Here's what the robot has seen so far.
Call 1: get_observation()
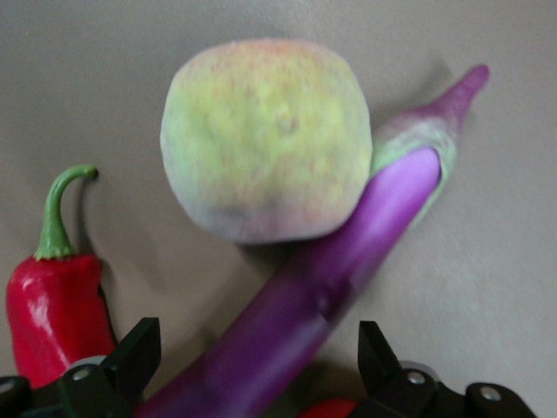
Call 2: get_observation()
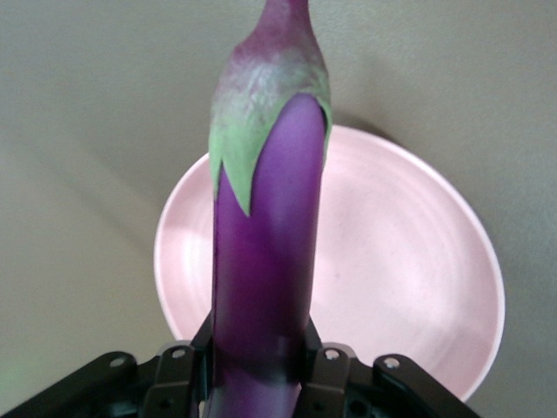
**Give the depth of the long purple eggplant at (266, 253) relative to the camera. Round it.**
11cm

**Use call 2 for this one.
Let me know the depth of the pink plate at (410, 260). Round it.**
19cm

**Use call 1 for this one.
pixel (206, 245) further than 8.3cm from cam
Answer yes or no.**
yes

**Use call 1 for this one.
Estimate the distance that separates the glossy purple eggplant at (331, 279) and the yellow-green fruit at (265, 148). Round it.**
6cm

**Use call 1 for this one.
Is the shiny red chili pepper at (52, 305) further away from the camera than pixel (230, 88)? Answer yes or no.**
yes

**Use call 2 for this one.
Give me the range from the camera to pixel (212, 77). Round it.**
20cm

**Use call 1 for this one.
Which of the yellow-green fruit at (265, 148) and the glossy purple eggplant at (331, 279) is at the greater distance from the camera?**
the glossy purple eggplant

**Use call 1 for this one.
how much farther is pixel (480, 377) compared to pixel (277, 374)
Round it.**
3cm

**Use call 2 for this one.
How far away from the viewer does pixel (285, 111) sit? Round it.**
10cm

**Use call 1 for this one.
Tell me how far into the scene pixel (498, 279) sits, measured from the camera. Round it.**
16cm

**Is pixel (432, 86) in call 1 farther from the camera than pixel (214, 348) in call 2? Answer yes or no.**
yes

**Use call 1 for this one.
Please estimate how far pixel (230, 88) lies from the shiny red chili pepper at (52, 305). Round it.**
14cm

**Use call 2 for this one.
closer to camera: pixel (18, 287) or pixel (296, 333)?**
pixel (296, 333)

